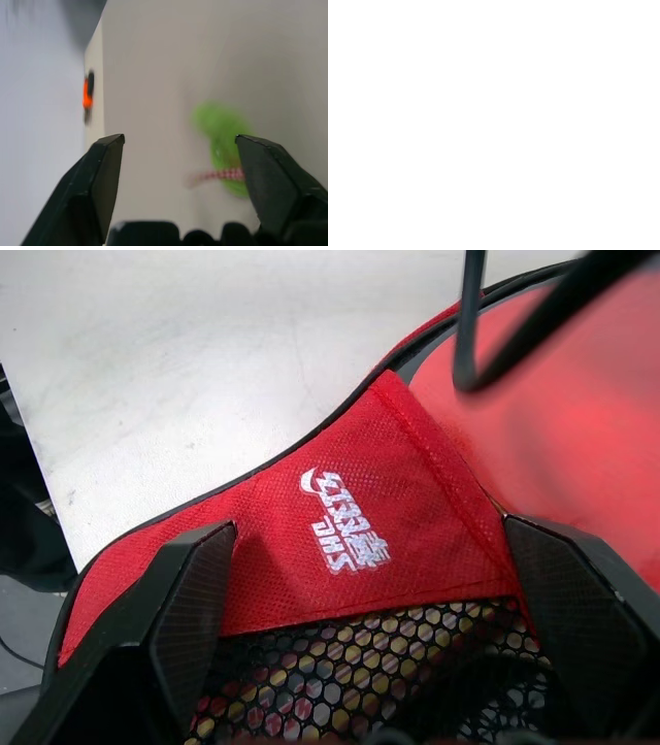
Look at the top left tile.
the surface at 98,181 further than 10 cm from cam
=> no
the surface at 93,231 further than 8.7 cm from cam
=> no
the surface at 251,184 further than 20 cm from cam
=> no
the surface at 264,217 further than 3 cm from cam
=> yes
